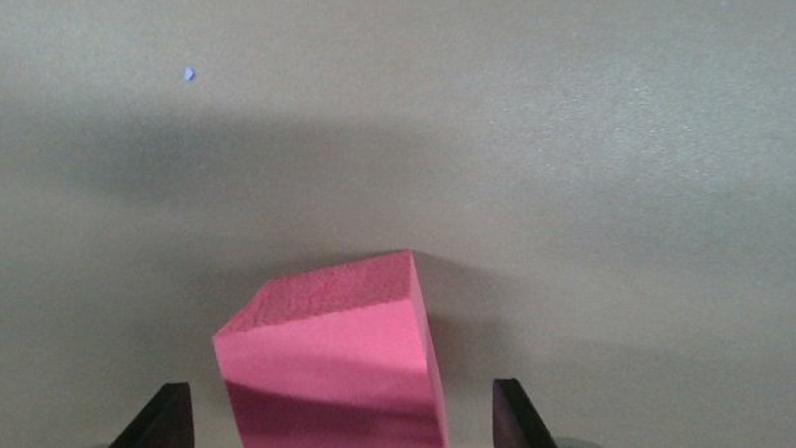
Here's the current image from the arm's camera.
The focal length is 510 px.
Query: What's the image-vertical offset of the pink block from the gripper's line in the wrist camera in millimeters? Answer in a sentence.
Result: Nudge it 14 mm up.
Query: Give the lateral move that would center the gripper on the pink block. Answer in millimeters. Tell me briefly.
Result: Around 3 mm left.
